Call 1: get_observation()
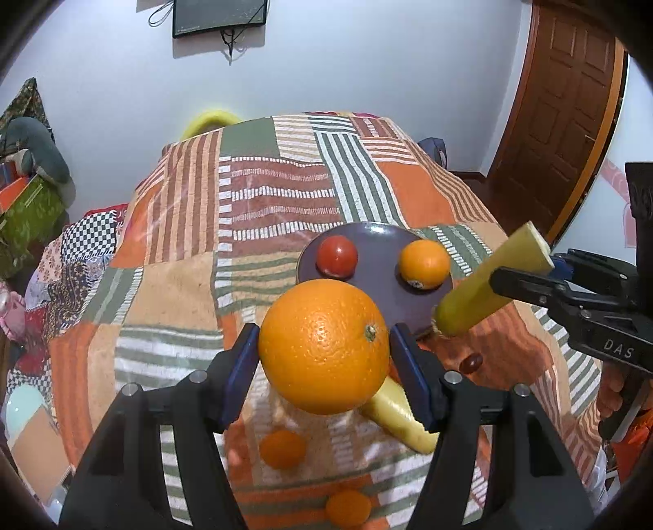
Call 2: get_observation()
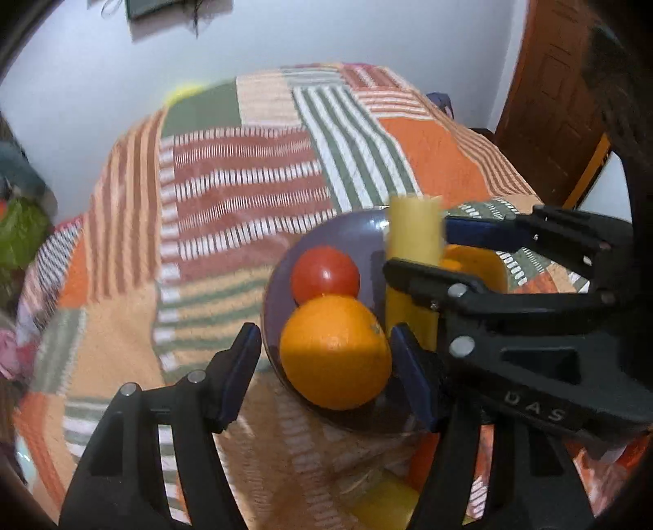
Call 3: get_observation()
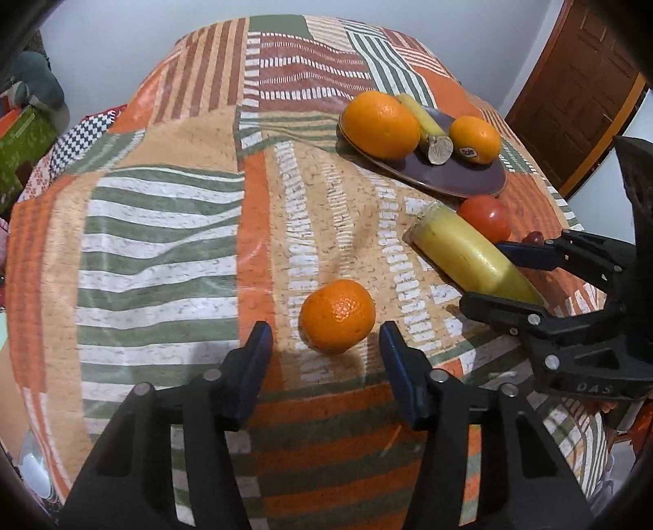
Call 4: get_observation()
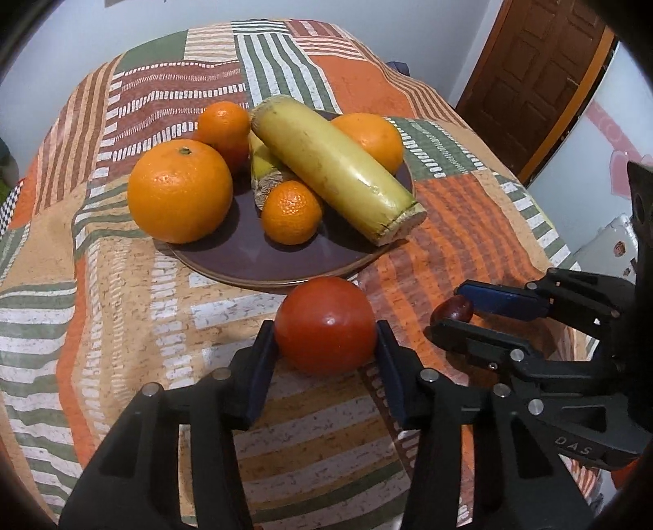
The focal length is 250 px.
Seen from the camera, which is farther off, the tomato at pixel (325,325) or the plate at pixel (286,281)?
The plate.

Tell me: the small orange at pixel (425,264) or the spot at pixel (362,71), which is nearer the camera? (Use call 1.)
The small orange at pixel (425,264).

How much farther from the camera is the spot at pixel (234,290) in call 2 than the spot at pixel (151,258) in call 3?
3.1 in.

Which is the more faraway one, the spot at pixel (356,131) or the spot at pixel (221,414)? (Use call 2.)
The spot at pixel (356,131).

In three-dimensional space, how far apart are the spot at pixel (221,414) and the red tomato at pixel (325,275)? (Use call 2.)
Approximately 4.4 in.

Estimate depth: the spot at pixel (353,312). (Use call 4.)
Approximately 3.9 in.

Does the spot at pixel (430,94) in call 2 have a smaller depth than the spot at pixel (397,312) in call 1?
No.

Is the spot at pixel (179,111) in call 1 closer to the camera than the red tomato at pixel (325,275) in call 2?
No.

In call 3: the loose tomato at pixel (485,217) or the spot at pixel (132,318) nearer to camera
The spot at pixel (132,318).

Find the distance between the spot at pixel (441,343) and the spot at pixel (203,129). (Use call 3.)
Approximately 11.2 in.

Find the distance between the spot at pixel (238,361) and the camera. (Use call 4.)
Approximately 3.4 in.

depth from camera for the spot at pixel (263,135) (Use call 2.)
Approximately 11.1 in.

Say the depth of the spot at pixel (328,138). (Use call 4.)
Approximately 4.7 in.

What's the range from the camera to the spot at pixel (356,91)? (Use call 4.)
Approximately 11.0 in.

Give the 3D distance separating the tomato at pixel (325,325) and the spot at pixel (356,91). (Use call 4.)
Approximately 12.5 in.

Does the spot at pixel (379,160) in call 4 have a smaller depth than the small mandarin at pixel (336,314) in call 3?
No.

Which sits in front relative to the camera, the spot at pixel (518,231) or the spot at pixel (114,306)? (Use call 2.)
The spot at pixel (518,231).

